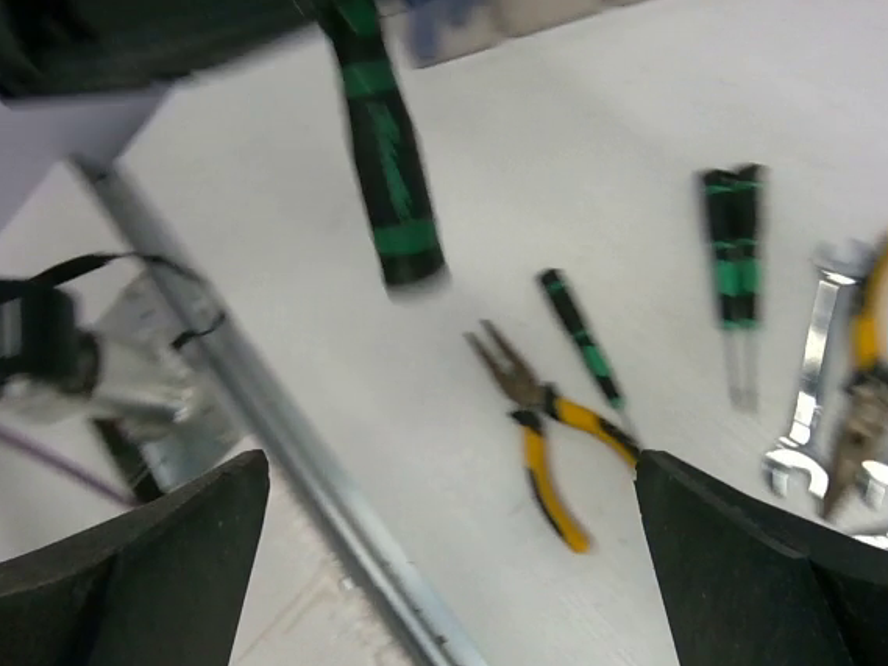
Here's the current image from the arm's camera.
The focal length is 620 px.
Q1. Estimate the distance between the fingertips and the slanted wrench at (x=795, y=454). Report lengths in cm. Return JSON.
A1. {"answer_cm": 26.4}

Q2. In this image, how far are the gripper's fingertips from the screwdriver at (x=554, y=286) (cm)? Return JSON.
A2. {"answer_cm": 26.6}

